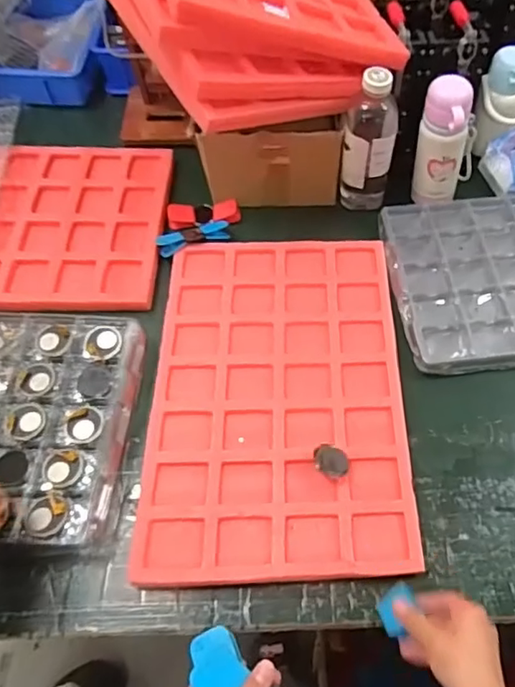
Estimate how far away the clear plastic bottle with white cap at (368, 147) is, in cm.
85.8
